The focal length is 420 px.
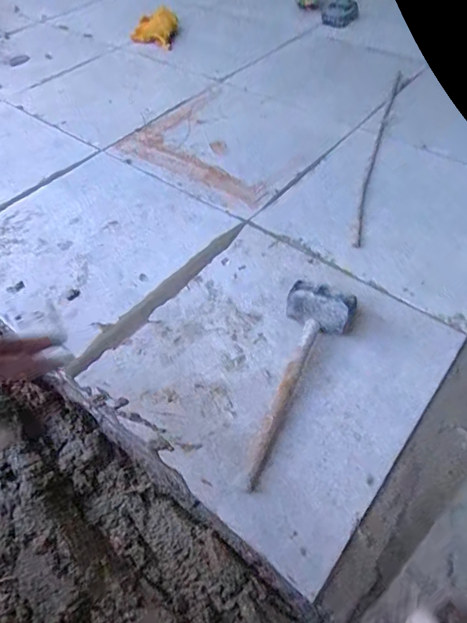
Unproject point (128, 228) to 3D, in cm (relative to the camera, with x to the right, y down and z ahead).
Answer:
(-19.3, -15.3, 77.1)

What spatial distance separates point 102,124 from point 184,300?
0.721 m

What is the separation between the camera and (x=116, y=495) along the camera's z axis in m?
0.514

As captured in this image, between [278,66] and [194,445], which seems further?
[278,66]

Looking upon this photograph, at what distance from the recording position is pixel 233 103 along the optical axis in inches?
41.59

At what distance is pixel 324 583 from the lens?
419mm

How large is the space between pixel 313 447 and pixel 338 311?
178 millimetres

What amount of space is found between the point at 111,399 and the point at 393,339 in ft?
1.294

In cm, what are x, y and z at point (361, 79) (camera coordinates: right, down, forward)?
(32.8, -59.3, 106.8)

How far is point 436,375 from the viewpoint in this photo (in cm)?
55.6

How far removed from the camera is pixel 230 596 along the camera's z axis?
1.426ft

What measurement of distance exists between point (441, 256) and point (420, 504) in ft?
1.313

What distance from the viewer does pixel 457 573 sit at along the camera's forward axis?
1.178ft

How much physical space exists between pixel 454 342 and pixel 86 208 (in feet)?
2.240

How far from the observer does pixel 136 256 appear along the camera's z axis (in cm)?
73.1

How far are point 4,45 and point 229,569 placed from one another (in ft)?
5.853

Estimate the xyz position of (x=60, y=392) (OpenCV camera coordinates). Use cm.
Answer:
(-23.8, 11.2, 57.4)

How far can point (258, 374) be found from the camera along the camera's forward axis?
0.563 metres

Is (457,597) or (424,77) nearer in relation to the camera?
(457,597)

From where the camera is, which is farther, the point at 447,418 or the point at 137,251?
the point at 137,251

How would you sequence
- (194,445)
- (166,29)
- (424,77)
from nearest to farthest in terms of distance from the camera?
(194,445), (424,77), (166,29)

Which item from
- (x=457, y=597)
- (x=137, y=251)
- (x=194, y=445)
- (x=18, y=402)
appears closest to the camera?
(x=457, y=597)

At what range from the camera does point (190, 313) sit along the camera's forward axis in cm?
63.1
